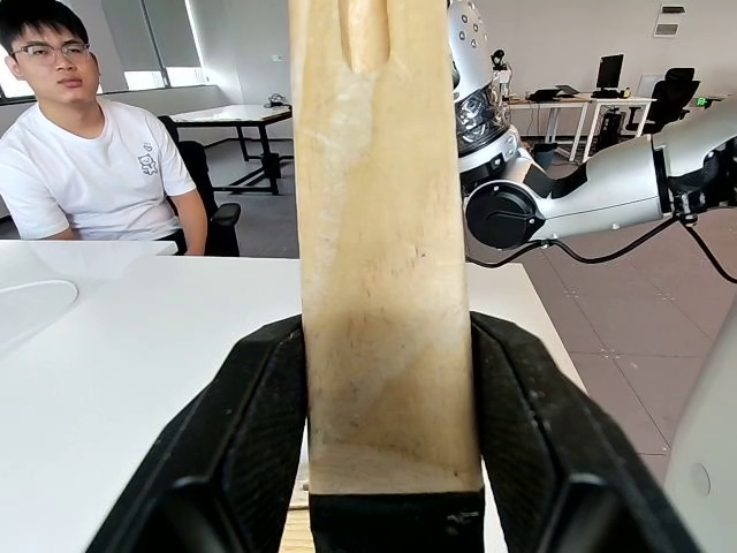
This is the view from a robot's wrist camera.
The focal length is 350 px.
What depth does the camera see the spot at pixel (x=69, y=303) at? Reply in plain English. The range from the camera to the spot at pixel (x=69, y=303) is 61.0 cm.
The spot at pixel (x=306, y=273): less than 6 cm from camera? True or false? False
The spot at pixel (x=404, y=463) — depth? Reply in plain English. The camera is separated from the spot at pixel (x=404, y=463) by 7.6 cm.
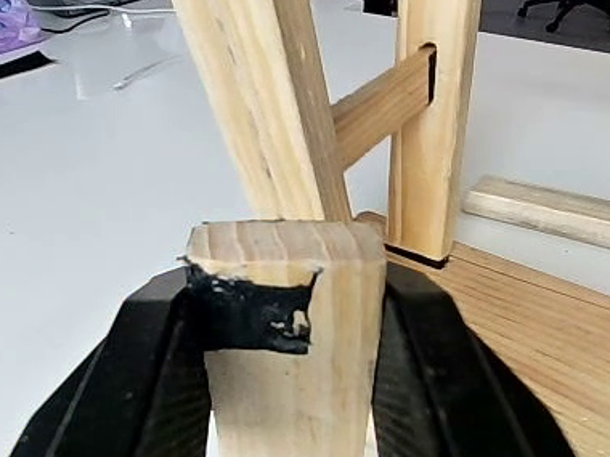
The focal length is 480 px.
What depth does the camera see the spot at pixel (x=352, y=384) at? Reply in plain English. The range from the camera to the spot at pixel (x=352, y=384) is 8.4 cm.
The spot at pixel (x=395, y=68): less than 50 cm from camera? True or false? True
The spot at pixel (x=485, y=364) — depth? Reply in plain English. The camera is separated from the spot at pixel (x=485, y=364) by 6.5 cm.
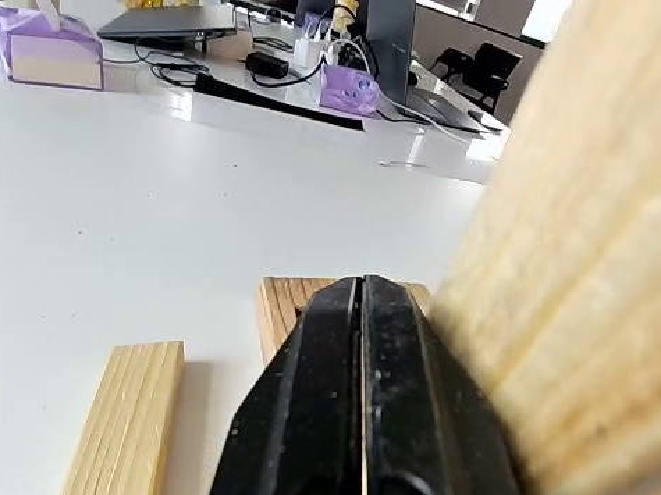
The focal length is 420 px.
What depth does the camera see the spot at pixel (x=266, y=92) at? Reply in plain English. The range from the camera to the spot at pixel (x=266, y=92) is 76.3 cm.
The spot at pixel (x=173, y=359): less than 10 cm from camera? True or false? False
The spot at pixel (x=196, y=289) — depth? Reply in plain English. The camera is separated from the spot at pixel (x=196, y=289) by 30.0 cm.
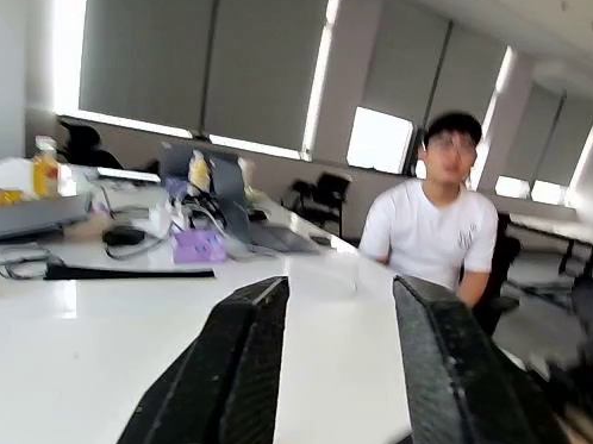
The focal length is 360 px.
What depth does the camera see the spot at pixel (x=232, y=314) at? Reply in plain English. The range from the camera to the spot at pixel (x=232, y=314) is 7.2 cm.
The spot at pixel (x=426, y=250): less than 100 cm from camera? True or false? False
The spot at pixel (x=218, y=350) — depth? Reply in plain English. The camera is separated from the spot at pixel (x=218, y=350) by 6.4 cm.
